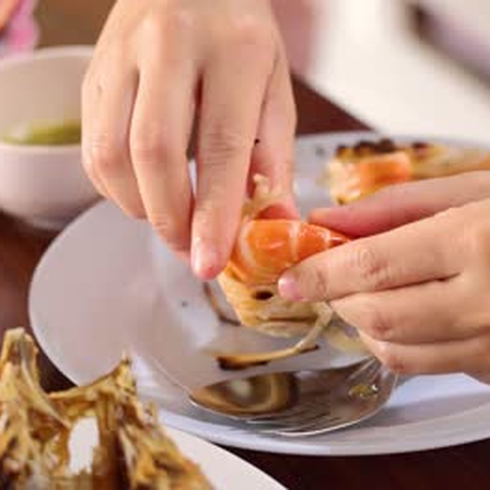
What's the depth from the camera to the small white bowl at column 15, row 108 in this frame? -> 31.3in
